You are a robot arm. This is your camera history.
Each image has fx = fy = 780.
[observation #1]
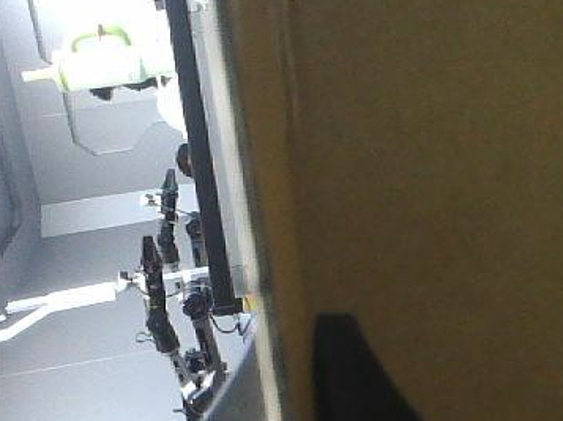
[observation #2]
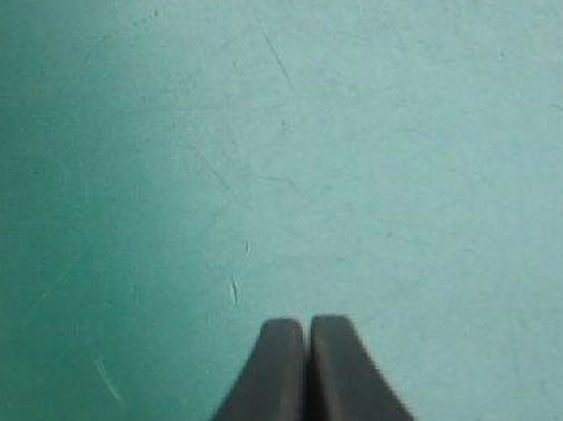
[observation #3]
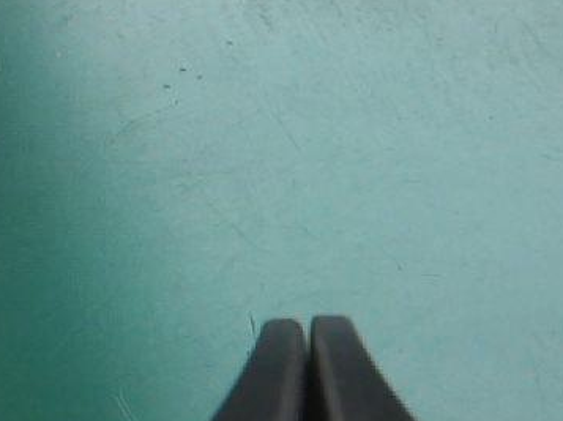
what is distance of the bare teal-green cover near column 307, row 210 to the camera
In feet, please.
1 foot
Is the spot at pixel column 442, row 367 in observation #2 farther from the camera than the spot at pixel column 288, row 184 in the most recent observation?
no
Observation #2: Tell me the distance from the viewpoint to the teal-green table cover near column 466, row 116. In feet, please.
1 foot
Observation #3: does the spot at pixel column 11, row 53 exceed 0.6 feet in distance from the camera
yes
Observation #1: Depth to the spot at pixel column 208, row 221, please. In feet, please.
7 feet
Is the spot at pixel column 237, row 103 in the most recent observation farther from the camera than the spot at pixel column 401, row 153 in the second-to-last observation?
yes
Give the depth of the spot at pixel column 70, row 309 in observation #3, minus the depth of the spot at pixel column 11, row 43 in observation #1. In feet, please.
-16 feet
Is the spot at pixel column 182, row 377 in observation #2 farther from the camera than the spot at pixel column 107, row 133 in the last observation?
no
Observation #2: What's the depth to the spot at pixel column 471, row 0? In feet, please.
1 foot
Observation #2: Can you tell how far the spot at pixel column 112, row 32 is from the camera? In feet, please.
1 foot
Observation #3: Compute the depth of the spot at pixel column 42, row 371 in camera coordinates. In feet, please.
1 foot
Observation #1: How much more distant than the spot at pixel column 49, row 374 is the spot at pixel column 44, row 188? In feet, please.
4 feet
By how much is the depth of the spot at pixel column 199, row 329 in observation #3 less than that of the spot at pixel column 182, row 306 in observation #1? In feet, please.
7 feet
